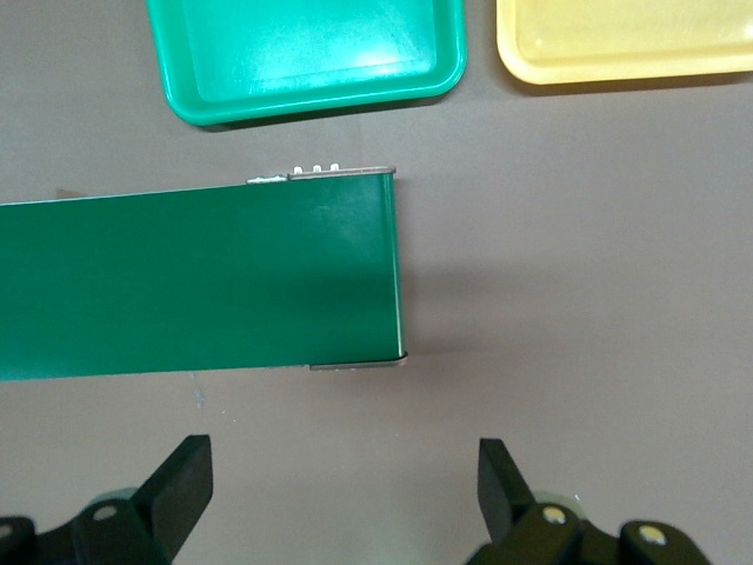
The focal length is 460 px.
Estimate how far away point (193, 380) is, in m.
0.463
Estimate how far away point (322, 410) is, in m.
0.466
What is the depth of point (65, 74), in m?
0.402
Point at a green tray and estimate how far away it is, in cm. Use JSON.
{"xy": [239, 59], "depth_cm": 39.3}
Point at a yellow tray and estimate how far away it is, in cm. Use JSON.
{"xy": [553, 41], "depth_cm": 38.0}
